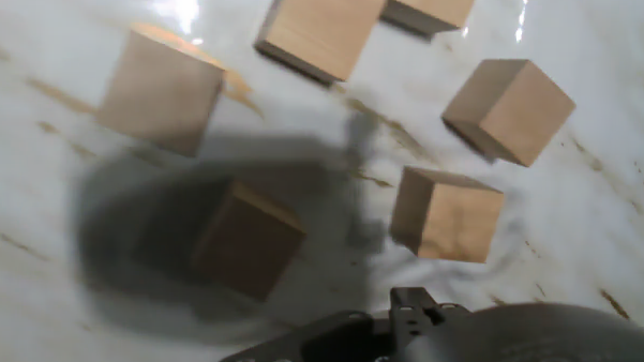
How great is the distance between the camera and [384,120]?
0.395 metres

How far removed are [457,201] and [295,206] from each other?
0.127 meters

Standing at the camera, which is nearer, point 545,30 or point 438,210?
point 438,210

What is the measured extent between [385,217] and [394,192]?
0.024m

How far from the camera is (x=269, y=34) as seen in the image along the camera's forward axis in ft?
0.987

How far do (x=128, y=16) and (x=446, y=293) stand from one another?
34.9 cm

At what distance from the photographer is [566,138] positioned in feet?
1.447

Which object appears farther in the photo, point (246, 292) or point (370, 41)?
point (370, 41)

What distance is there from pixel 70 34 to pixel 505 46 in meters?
0.330

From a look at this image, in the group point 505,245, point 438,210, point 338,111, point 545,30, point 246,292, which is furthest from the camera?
point 505,245

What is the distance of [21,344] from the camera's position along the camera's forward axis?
0.362 m

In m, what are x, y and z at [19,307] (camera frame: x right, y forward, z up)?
(-0.220, 0.355, -0.093)

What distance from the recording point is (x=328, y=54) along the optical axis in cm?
31.3

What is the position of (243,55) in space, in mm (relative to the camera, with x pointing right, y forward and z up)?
(-57, 356, 92)

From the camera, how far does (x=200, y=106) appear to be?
0.979 feet

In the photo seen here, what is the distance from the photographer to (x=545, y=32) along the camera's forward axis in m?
0.412

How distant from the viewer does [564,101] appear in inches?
14.21

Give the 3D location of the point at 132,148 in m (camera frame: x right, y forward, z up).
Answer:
(-0.136, 0.351, 0.023)

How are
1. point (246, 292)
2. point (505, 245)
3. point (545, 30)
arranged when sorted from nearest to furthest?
1. point (246, 292)
2. point (545, 30)
3. point (505, 245)

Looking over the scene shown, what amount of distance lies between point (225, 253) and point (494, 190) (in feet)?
0.680

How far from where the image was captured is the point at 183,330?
39.3 cm

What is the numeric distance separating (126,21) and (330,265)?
24.1 centimetres

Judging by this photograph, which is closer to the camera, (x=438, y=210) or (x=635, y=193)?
(x=438, y=210)
